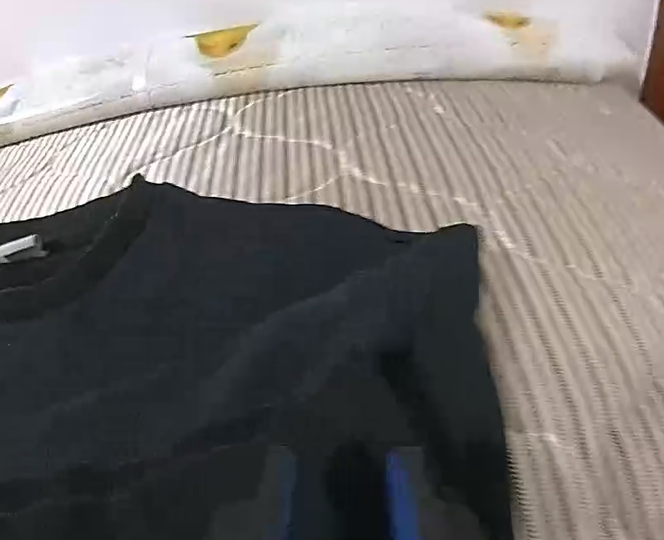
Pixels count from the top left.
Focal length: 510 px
<question>pixel (337, 320) vs pixel (438, 119), which is further away
A) pixel (438, 119)
B) pixel (337, 320)</question>
<answer>A</answer>
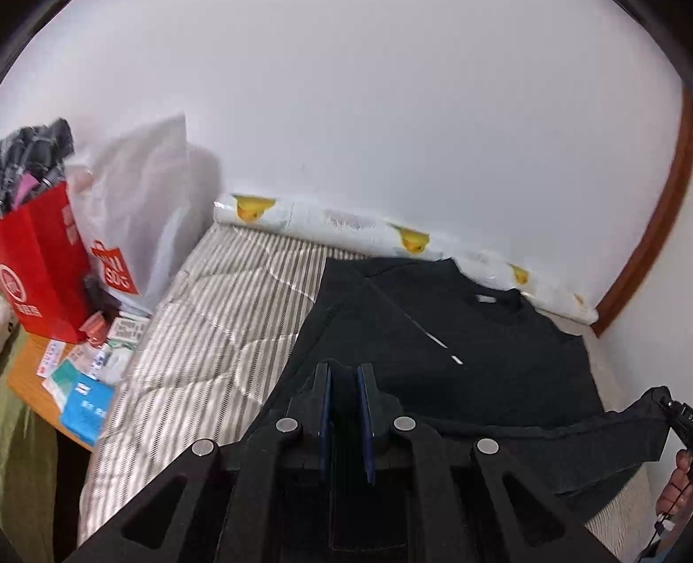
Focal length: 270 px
<question>pixel (407, 222) vs pixel (383, 298), which is further away
A) pixel (407, 222)
B) pixel (383, 298)</question>
<answer>A</answer>
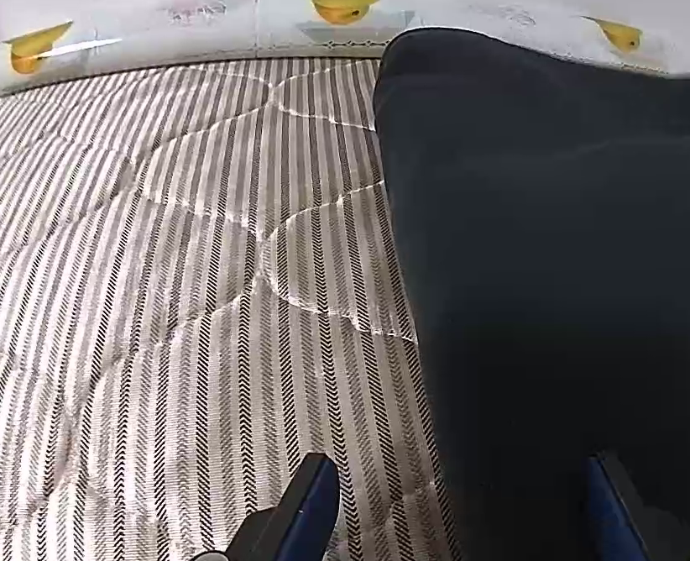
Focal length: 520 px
<question>pixel (619, 234) vs pixel (305, 42), which is further away
A) pixel (305, 42)
B) pixel (619, 234)</question>
<answer>A</answer>
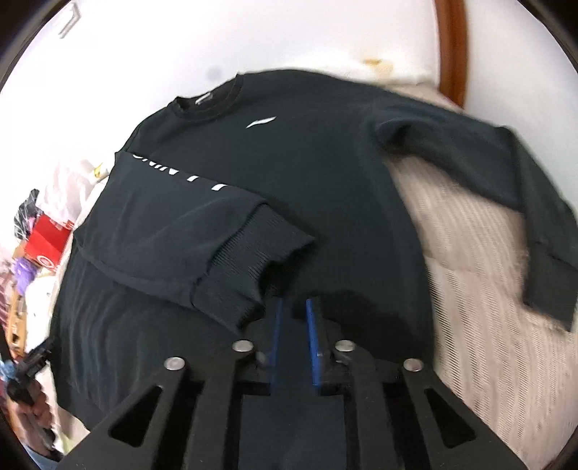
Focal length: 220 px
<question>pixel (123, 336) vs pixel (436, 96), which is further away
A) pixel (123, 336)
B) pixel (436, 96)</question>
<answer>B</answer>
